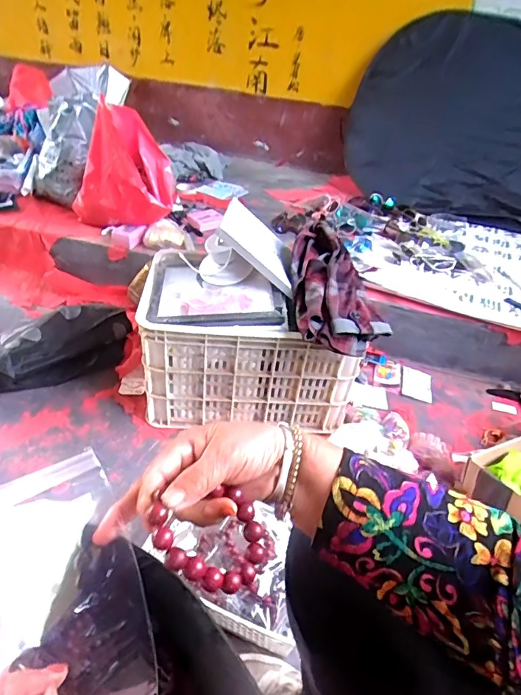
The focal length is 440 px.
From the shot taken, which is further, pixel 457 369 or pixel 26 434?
pixel 457 369

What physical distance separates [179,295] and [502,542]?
81.1cm

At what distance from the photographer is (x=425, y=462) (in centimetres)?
103.5

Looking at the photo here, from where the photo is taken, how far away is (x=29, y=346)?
1070 mm

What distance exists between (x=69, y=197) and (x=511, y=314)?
1531 millimetres

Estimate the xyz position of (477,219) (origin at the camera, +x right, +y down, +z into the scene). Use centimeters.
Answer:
(92.3, -54.2, 186.4)

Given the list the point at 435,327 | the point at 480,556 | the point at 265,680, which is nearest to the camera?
the point at 480,556

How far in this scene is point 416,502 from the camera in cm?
33.4

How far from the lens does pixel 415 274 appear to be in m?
1.462

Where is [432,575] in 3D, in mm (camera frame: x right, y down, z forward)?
(122, 162, 313)

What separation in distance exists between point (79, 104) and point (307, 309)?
1270 millimetres

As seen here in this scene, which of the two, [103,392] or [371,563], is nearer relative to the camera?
[371,563]

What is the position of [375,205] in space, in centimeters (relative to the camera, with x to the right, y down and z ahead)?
(49.5, -60.9, 188.6)

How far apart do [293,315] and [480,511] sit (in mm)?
644

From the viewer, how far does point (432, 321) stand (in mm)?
1298

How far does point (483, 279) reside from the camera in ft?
4.804

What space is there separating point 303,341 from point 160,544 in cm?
64.5

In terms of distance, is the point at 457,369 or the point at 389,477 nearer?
the point at 389,477

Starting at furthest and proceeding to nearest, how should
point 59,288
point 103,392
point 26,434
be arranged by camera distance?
point 59,288 > point 103,392 > point 26,434

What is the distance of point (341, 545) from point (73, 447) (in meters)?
0.847

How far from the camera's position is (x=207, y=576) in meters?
0.287

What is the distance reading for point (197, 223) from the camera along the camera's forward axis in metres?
1.620

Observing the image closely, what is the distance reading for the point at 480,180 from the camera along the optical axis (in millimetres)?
1920
